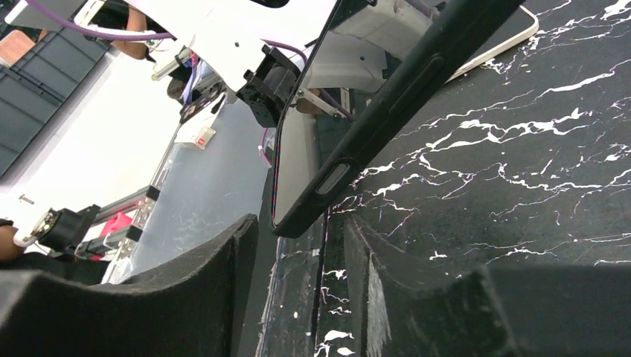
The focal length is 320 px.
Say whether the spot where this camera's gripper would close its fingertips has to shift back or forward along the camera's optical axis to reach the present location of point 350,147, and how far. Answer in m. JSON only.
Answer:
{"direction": "back", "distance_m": 0.060}

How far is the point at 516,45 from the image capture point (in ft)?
1.261

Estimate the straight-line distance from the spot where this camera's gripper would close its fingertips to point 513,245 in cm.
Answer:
21.5

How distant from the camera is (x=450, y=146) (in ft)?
1.186

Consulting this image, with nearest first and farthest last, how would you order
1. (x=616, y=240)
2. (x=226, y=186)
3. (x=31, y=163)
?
(x=616, y=240)
(x=226, y=186)
(x=31, y=163)

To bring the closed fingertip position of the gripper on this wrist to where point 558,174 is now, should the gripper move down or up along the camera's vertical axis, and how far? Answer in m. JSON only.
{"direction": "up", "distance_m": 0.024}

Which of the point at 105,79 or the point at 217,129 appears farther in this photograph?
the point at 105,79

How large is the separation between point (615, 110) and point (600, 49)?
8.3 centimetres

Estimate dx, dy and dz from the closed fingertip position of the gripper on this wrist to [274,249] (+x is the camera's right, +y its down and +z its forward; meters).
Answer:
(-0.048, 0.074, 0.286)

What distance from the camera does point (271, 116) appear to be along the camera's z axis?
445 mm

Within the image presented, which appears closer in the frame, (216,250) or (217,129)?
(216,250)

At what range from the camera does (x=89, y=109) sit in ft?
6.709

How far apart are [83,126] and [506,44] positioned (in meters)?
2.350

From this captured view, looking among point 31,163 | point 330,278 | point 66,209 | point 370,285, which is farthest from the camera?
point 31,163

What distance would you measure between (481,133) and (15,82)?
7.989 ft

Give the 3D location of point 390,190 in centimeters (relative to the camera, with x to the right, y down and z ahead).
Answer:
(8.7, 1.0, 37.7)

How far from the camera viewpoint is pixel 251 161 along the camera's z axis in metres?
0.603

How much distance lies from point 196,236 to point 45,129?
6.397 ft

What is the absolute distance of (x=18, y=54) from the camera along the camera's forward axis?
70.42 inches

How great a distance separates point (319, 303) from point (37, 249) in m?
0.937

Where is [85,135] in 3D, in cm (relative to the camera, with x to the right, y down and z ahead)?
(-144.9, -28.9, 200.3)

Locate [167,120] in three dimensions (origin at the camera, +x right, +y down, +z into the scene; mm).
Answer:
(-1080, -442, 2327)

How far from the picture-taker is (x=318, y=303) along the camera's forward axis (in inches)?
13.81

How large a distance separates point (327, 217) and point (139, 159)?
213.7cm

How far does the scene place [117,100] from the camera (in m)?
2.152

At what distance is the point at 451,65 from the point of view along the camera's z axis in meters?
0.066

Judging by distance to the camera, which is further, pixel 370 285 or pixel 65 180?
pixel 65 180
